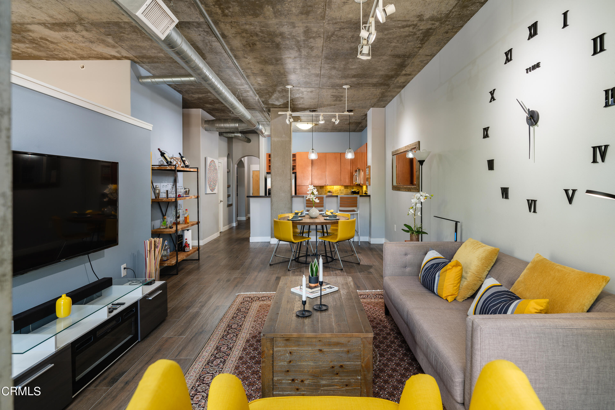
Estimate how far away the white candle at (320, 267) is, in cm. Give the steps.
Opposite edges: (320, 256), (320, 282)
True size ~ 20.2 cm
Size in the image = 282 - 256 = 26 px
Focal length ~ 310 px
Depth = focal length * true size / size in the image = 310 * 20.2 / 26 = 240.8 cm
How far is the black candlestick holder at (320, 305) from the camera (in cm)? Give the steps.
Opposite edges: (322, 280), (315, 310)
True size ~ 21.8 cm
Size in the image = sqrt((322 - 315)**2 + (310 - 280)**2) = 31 px
Depth = focal length * true size / size in the image = 310 * 21.8 / 31 = 218.0 cm
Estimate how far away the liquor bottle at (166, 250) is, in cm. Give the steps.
Opposite edges: (167, 240), (164, 261)
True size ~ 33.1 cm
Size in the image = sqrt((167 - 164)**2 + (261 - 240)**2) = 21 px
Depth = focal length * true size / size in the image = 310 * 33.1 / 21 = 488.6 cm
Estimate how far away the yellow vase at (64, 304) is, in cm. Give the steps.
Opposite edges: (63, 294), (63, 317)
True size ~ 15.9 cm
Size in the image = 317 - 294 = 23 px
Depth = focal length * true size / size in the image = 310 * 15.9 / 23 = 214.3 cm
